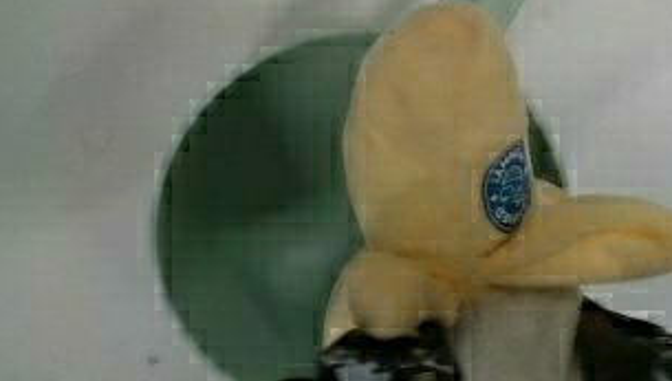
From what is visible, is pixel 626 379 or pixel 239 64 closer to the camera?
pixel 626 379

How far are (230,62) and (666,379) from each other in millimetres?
224

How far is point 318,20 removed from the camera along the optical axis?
29.4 centimetres

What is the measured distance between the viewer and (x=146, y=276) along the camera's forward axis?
0.272 metres

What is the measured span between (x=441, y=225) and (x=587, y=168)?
0.132 meters

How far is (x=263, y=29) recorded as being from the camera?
0.974 feet

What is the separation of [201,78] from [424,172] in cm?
16.6

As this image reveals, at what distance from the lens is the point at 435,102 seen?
15.4cm

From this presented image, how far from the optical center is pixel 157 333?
0.263 m

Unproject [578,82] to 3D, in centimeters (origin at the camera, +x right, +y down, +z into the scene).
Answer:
(9.8, -4.4, 27.0)

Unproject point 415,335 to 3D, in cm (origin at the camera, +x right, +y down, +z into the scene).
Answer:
(1.6, 3.0, 13.6)

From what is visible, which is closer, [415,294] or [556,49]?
[415,294]

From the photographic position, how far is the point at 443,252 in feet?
0.508

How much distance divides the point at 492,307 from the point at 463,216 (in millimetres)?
22

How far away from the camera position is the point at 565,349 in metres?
0.153

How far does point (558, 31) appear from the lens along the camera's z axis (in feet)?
0.912

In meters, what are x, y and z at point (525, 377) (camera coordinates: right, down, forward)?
(0.043, 0.043, 0.152)

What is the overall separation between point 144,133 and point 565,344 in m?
0.199

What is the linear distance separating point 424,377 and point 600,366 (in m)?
0.061

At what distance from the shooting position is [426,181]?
6.05 inches
